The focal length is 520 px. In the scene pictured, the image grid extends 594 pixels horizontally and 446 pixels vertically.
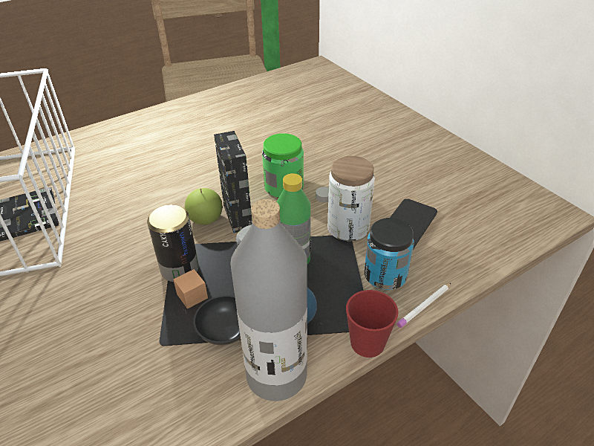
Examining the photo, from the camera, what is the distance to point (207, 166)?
113.9 cm

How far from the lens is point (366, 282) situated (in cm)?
88.1

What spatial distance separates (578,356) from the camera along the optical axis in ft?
5.536

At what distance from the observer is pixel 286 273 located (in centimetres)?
56.7

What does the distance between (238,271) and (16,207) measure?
2.194ft

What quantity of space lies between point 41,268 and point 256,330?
494 millimetres

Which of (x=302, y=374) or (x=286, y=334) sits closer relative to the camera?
(x=286, y=334)

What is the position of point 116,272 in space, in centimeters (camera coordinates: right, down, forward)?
(-31.5, 8.6, 90.6)

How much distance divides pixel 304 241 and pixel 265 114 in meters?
0.542

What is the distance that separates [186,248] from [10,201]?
17.55 inches

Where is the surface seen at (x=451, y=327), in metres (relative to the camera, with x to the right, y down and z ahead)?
(0.454, 0.307, 1.532)

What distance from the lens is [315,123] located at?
1272 mm

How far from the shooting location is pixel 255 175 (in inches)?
43.79

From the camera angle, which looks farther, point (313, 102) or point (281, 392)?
point (313, 102)

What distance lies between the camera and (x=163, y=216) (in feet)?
2.707

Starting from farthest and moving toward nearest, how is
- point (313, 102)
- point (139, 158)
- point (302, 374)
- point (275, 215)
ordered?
point (313, 102) → point (139, 158) → point (302, 374) → point (275, 215)

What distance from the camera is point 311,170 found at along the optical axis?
1124 millimetres
